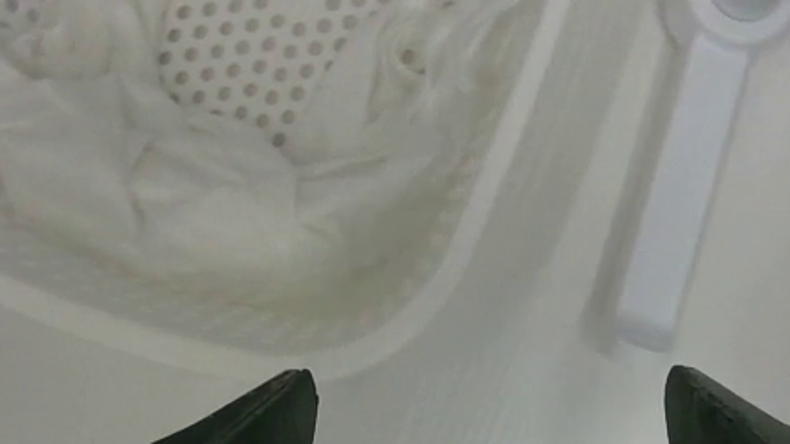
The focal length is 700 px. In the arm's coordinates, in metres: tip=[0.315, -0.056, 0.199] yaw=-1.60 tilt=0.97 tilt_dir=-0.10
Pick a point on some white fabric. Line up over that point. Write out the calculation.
White fabric: at (175, 193)
Spot straight below the gripper: (453, 372)
Offset right in the picture ≈ -0.111 m
Offset up in the picture ≈ 0.072 m
Picture right, in the arm's axes = (cos(yaw), sin(yaw)) = (cos(-1.60), sin(-1.60)) = (-0.029, -1.000)
Picture up, in the arm's axes = (-sin(yaw), cos(yaw)) = (1.000, -0.029)
Move = offset right × picture right + offset up × picture up = -0.111 × (-0.029, -1.000) + 0.072 × (1.000, -0.029) = (0.075, 0.109) m
New position = tip + move = (0.315, -0.056) + (0.075, 0.109) = (0.390, 0.053) m
Distance to move = √(0.075² + 0.109²) = 0.132 m
Lined up to begin with (within 0.02 m)? 0.132 ≥ 0.02, so no
